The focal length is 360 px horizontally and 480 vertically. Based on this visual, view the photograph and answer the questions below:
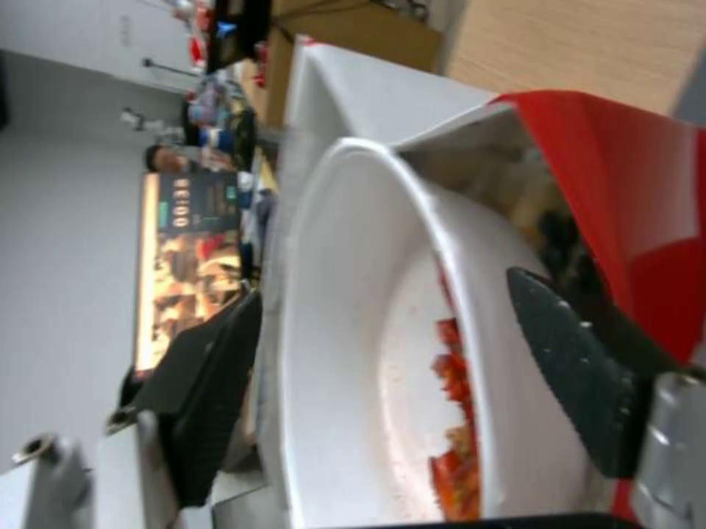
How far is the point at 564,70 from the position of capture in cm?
41.2

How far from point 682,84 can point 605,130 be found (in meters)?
0.274

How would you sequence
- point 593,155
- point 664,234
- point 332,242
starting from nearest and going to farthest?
point 593,155, point 664,234, point 332,242

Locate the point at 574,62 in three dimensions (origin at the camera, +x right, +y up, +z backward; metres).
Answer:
(0.251, 0.174, -0.402)

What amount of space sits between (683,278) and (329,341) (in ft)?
0.820

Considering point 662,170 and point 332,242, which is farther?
point 332,242

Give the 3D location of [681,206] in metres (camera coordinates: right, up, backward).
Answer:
(0.162, 0.023, -0.175)

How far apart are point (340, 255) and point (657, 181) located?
0.716ft

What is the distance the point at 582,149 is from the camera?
0.133 metres

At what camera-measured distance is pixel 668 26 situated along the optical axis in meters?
0.327

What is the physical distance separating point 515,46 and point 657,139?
369mm

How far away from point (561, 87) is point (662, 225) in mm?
301

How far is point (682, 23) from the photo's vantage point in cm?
31.9

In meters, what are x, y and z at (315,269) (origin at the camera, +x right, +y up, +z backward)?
(-0.032, -0.002, -0.322)

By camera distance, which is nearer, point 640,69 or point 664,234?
point 664,234

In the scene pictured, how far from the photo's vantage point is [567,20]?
0.412m

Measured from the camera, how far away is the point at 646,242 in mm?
162

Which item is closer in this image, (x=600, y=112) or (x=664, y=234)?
(x=600, y=112)

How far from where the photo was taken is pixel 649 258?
16.5cm

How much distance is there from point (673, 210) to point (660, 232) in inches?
0.55

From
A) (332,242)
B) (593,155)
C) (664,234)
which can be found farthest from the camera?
(332,242)

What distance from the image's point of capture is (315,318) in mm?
332

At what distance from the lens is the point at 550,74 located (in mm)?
427
